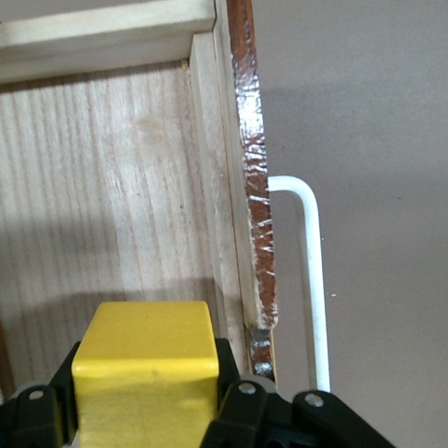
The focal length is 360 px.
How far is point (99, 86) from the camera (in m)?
0.198
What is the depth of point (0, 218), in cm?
21.1
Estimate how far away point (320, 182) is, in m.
0.321
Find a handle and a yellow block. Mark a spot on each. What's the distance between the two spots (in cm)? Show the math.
Handle: at (313, 279), depth ≈ 18.5 cm
Yellow block: at (145, 368), depth ≈ 12.2 cm
Difference in the image plane ≈ 8.4 cm
Depth difference = 18.5 - 12.2 = 6.3 cm
Straight-line distance = √(difference in the image plane² + depth difference²) = √(8.4² + 6.3²) = 10.5 cm
